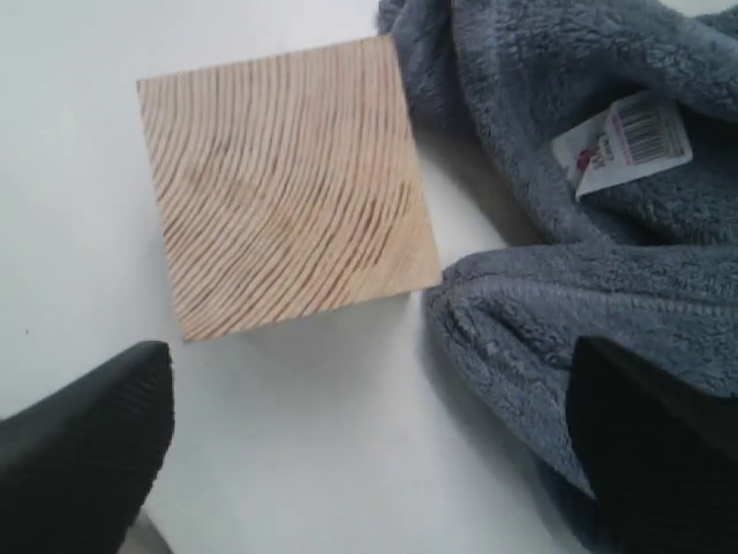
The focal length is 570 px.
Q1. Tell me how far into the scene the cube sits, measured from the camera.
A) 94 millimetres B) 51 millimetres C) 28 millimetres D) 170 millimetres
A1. D) 170 millimetres

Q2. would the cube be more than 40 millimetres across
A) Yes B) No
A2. A) Yes

